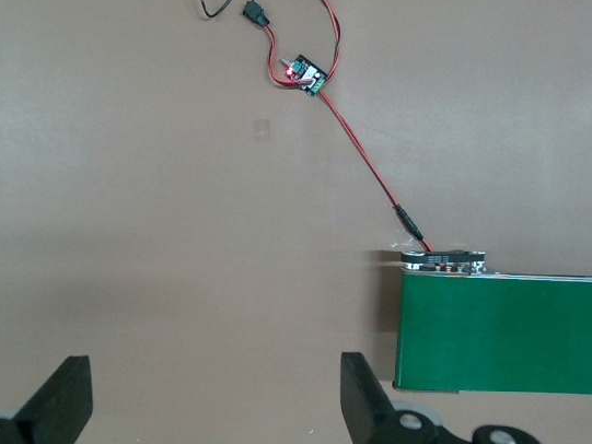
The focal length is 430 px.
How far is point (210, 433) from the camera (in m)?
0.607
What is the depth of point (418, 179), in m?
0.593
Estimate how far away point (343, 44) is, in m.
0.578
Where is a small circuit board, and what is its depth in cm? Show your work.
Position in the image: (299, 70)
Edges: (287, 59), (321, 87)
Size in pixels = √((321 - 287)² + (87 - 59)²) = 44 px
Physical size ≈ 6.0 cm
Depth = focal length × physical size / size in pixels = 430 × 6.0 / 44 = 58.6 cm
